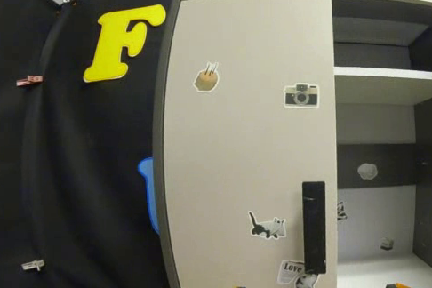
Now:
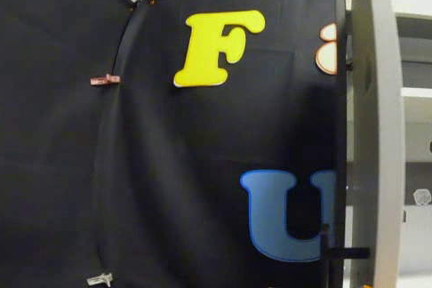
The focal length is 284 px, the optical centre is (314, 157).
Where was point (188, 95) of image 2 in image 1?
[95, 90]
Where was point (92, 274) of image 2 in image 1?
[26, 259]
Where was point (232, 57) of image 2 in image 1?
[133, 51]
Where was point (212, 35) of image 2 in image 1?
[118, 31]
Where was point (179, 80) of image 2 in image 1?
[87, 76]
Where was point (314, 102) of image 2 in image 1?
hidden
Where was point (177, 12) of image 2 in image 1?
[94, 11]
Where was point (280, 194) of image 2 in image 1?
hidden
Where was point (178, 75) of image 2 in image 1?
[87, 71]
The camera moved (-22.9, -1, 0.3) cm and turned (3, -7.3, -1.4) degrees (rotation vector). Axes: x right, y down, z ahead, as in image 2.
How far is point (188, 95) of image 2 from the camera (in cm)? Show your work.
Same point in image 1: (95, 90)
Lens distortion: too large to triangulate
Depth by eye ~ 80.6 cm
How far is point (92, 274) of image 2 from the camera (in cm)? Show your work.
Same point in image 1: (26, 259)
Lens distortion: too large to triangulate
Depth by eye ~ 61.2 cm
